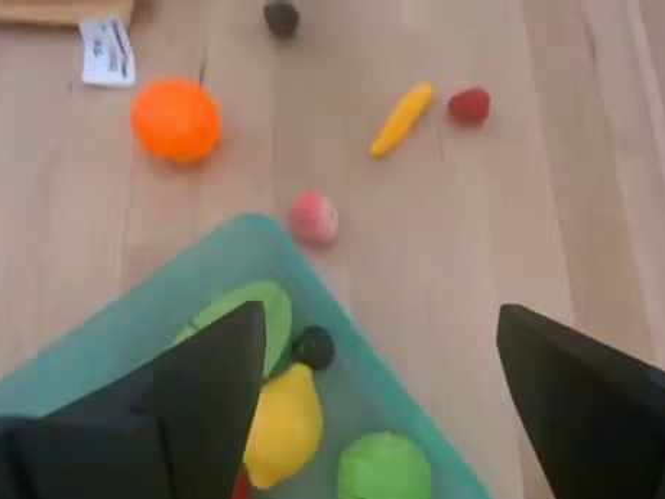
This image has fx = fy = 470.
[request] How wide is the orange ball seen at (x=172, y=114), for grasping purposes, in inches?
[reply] About 2.0 inches.
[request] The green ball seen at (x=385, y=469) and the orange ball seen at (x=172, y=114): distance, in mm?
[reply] About 229 millimetres.
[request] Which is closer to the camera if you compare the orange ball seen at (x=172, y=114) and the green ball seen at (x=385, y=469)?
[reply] The green ball.
